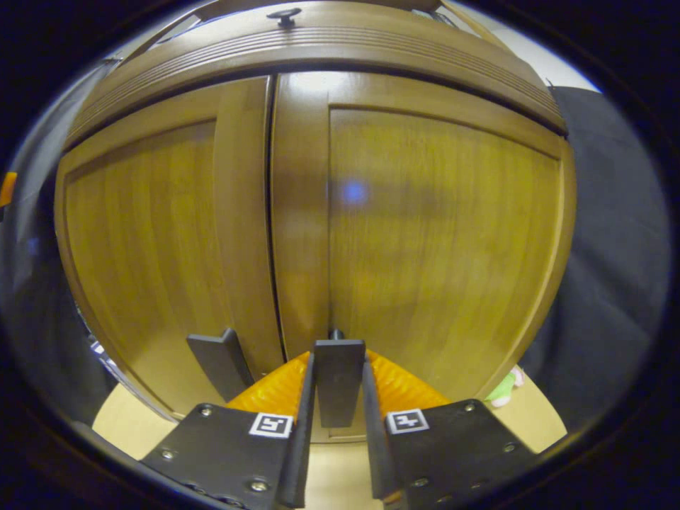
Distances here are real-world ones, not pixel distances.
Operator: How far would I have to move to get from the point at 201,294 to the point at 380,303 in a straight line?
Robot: Approximately 12.5 centimetres.
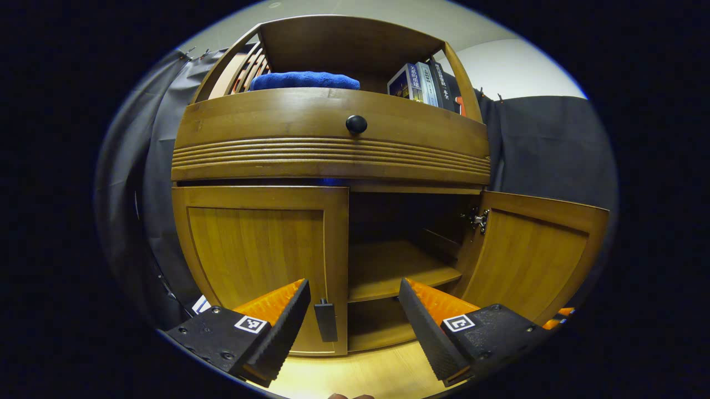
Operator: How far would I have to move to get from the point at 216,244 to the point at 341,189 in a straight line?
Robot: Approximately 20.5 centimetres.
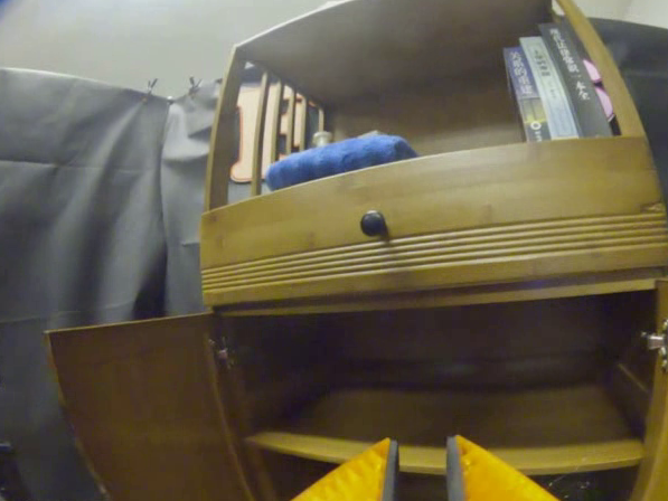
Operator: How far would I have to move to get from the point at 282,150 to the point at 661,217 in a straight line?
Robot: Approximately 71.3 centimetres.
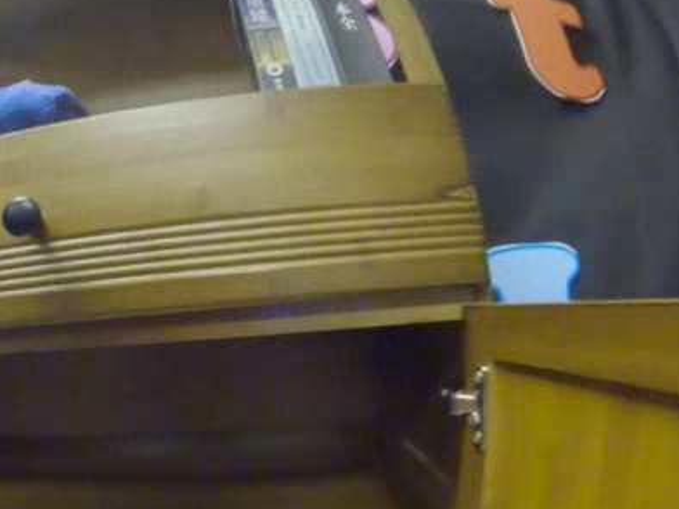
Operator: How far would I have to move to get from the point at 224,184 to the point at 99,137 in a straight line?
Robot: Approximately 8.5 centimetres.
